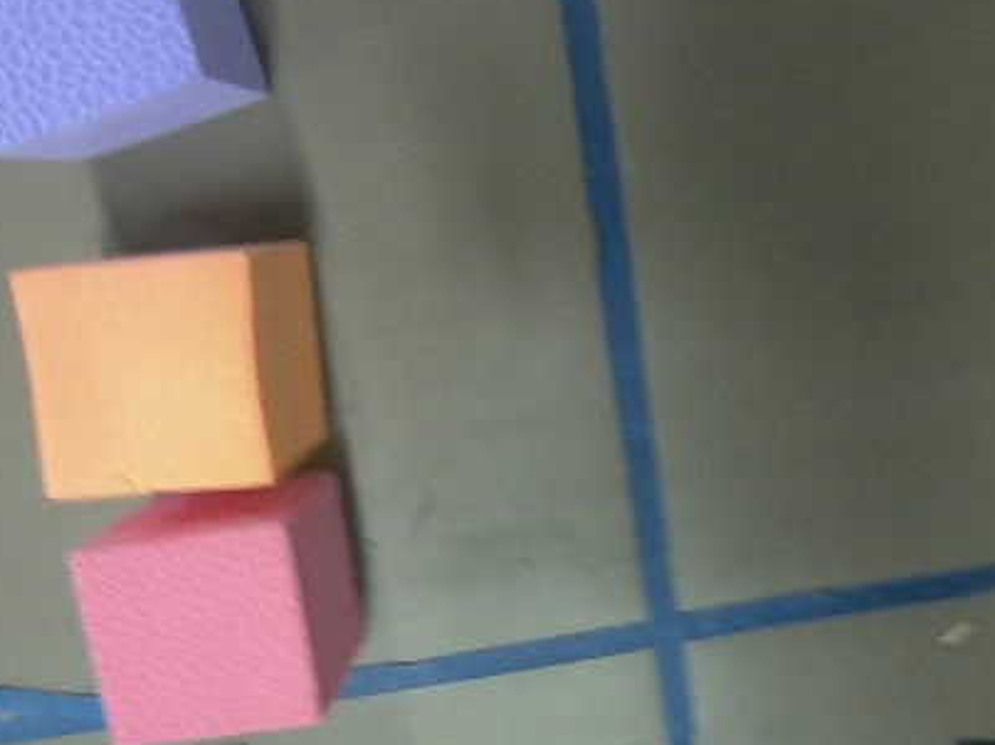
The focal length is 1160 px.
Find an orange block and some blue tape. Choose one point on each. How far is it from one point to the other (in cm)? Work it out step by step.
Orange block: at (176, 363), depth: about 28.6 cm
Blue tape: at (591, 92), depth: about 32.0 cm
Gap in the image plane: about 13.1 cm
Depth gap = 32.0 - 28.6 = 3.4 cm
Total distance = sqrt(gap in the image plane^2 + depth gap^2) = sqrt(13.1^2 + 3.4^2) = 13.5 cm
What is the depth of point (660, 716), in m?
0.376
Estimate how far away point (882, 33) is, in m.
0.311
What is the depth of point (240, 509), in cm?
32.3
